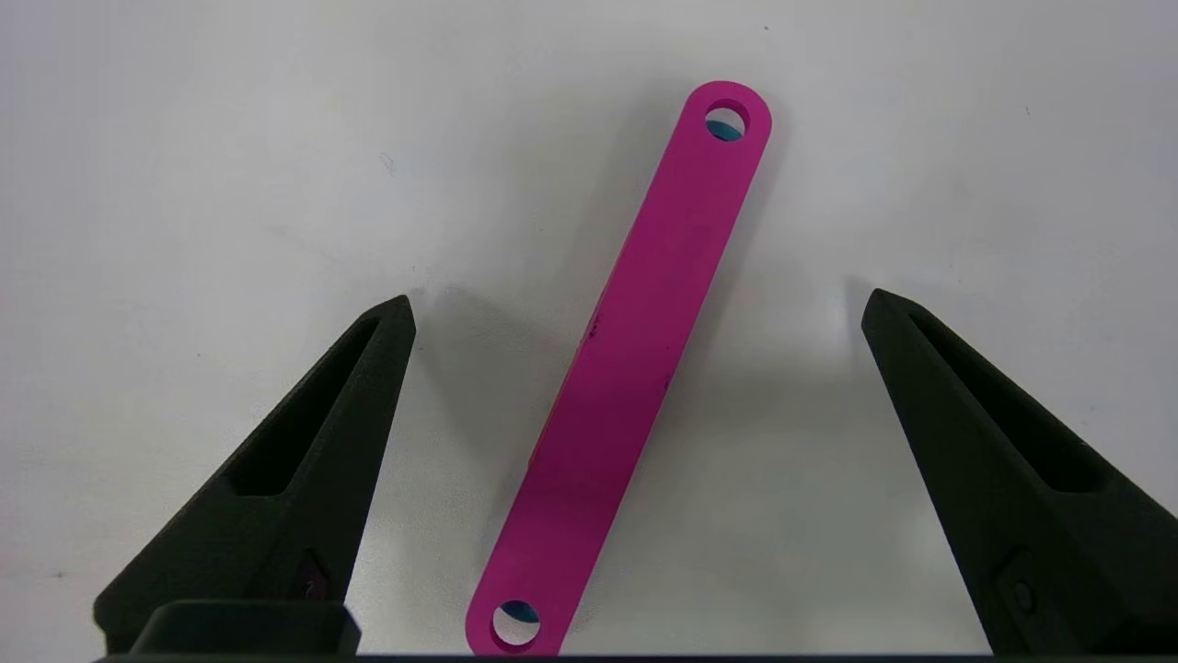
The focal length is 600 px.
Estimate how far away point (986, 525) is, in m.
0.087
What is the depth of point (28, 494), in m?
0.130
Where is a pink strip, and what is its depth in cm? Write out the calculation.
Pixel: (607, 406)
Edge pixels: (576, 355), (665, 392)
Size in the image = √((665 − 576)² + (392 − 355)²) = 96 px
Actual size ≈ 2.0 cm
Distance from the camera = focal length × actual size ÷ size in the image = 600 × 2.0 ÷ 96 = 12.5 cm
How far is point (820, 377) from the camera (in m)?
0.142
